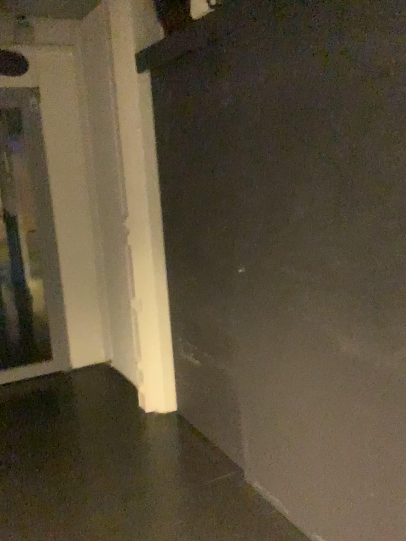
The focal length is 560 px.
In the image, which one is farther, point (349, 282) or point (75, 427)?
point (75, 427)

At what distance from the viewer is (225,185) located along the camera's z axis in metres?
2.52

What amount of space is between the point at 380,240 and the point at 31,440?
2.38m

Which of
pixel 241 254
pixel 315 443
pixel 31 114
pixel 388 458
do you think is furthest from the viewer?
pixel 31 114

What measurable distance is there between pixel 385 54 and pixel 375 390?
1.01 meters

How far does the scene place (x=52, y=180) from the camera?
4.08 metres

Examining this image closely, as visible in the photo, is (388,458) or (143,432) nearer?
(388,458)

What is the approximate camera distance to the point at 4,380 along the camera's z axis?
4128 mm

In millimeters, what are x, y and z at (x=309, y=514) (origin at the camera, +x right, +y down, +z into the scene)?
(425, 973, 2257)

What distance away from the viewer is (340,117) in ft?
5.82

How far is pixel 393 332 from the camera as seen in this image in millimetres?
1698

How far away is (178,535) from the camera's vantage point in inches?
91.6

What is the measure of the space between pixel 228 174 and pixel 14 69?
205cm

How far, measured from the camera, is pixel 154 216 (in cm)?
322

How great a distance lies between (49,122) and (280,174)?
2.46 m

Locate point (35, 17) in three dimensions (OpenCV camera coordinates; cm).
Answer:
(-107, -163, 360)

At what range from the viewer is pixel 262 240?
2.30 m

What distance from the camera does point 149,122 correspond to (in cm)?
321

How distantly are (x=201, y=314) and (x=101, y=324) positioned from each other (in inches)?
61.9

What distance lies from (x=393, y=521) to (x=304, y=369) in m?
0.59

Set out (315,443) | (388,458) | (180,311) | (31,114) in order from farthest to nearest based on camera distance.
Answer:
1. (31,114)
2. (180,311)
3. (315,443)
4. (388,458)

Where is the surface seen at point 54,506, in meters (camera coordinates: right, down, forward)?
(-0.68, 1.08, 2.56)

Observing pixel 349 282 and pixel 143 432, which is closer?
pixel 349 282
